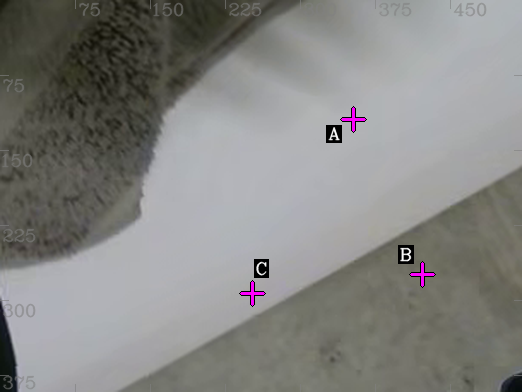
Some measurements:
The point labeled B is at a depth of 63.9 cm.
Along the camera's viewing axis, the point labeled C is 60.7 cm out.
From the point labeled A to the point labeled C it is 30.3 cm.
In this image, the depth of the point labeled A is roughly 33.7 cm.
